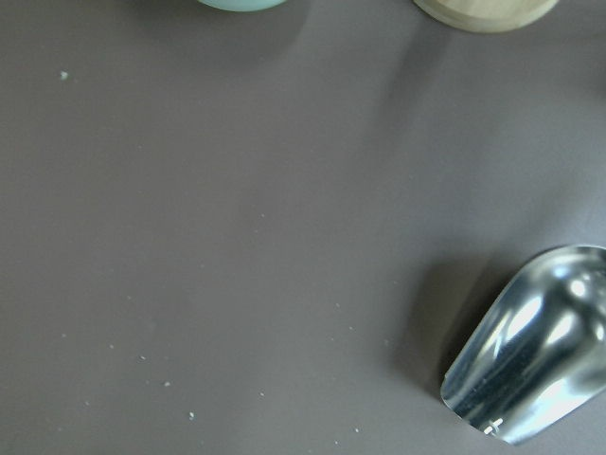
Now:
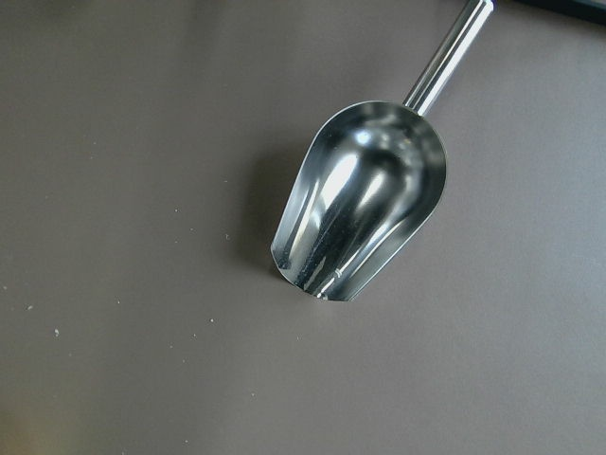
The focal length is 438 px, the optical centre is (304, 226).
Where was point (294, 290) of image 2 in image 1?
[448, 414]
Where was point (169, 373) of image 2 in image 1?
out of view
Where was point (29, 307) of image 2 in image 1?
[167, 383]
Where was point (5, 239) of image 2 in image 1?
[150, 303]
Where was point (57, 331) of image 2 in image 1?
[192, 414]
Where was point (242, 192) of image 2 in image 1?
[410, 297]
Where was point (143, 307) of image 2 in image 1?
[287, 404]
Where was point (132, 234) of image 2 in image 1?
[287, 322]
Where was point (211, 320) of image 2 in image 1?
[356, 431]
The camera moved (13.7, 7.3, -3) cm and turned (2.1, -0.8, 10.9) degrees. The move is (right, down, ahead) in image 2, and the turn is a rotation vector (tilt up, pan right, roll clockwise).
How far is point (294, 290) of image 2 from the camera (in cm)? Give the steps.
Match in image 1: (448, 414)
Lens distortion: small
Without the rotation = (448, 414) rotated by (-2.1, 0.8, -10.9) degrees = (492, 402)
Parallax in x = 492 - 294 = 198 px
Pixels from centre = 492 - 304 = 188 px
Depth = (focal length · move right - pixels from centre · move ahead) / parallax = (438 · 13.7 - 188 · (-3)) / 198 = (6000.6 - (-564)) / 198 = 6564.6 / 198 = 33.2 cm
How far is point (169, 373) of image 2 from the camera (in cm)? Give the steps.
Match in image 1: out of view, so can't triangulate
Depth ≈ 32.2 cm
